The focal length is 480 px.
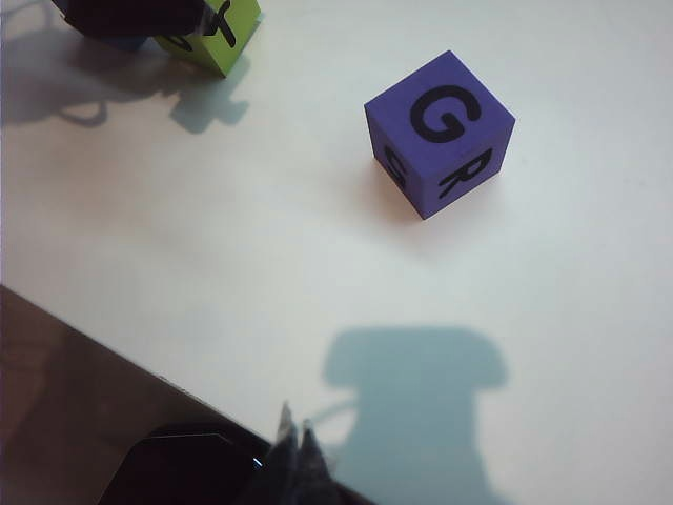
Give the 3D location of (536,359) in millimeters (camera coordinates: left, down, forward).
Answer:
(-92, 51, 227)

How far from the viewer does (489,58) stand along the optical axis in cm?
28.4

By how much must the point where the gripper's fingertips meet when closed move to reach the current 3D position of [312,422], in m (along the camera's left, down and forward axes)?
(0.006, 0.047, 0.139)

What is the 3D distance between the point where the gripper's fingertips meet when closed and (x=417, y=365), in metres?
0.148

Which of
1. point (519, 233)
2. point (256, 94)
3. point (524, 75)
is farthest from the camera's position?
point (256, 94)

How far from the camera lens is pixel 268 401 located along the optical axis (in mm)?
241

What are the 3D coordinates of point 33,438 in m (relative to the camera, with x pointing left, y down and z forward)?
(0.666, 0.403, 1.030)

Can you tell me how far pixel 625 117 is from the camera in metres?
0.259

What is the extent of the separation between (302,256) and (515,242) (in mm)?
113

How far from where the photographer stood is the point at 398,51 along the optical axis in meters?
0.296

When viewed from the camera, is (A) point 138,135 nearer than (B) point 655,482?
No

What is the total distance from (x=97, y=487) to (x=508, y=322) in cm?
104.3

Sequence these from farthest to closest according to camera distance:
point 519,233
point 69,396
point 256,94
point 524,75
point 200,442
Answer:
point 69,396
point 200,442
point 256,94
point 524,75
point 519,233

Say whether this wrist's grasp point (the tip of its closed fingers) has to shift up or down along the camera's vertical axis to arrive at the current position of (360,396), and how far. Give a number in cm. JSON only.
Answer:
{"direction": "down", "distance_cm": 3.4}

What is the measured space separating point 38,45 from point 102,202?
0.496 feet

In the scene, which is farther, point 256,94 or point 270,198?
point 256,94

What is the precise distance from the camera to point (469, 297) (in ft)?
0.793

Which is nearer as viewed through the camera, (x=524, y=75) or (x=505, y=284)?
(x=505, y=284)

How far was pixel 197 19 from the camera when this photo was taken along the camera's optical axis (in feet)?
0.760

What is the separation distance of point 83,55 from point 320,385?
0.285m

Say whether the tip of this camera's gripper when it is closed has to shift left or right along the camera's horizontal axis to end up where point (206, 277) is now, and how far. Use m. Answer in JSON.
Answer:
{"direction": "left", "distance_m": 0.067}

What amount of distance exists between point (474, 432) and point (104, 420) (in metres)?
1.013

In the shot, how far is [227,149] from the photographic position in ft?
0.963

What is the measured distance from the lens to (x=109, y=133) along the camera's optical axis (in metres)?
0.312

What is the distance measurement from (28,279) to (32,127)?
110 mm

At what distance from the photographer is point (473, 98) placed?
220 millimetres

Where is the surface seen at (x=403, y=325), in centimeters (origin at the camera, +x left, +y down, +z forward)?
(-3.1, 3.8, 24.2)
